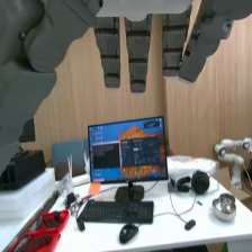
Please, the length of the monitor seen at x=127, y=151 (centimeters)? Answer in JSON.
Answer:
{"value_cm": 52.9}
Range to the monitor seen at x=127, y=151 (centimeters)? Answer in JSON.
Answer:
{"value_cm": 106.8}
